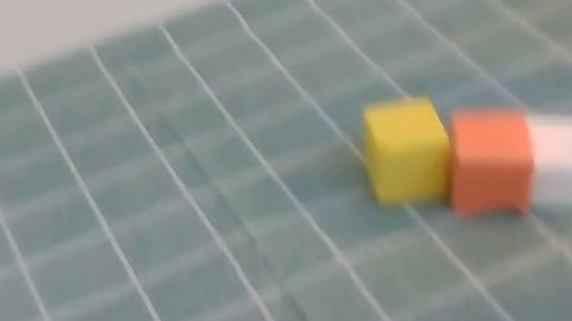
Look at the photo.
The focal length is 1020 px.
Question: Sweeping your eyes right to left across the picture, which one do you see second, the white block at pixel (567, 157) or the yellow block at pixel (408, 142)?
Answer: the yellow block

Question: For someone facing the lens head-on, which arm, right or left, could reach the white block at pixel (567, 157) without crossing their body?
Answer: left

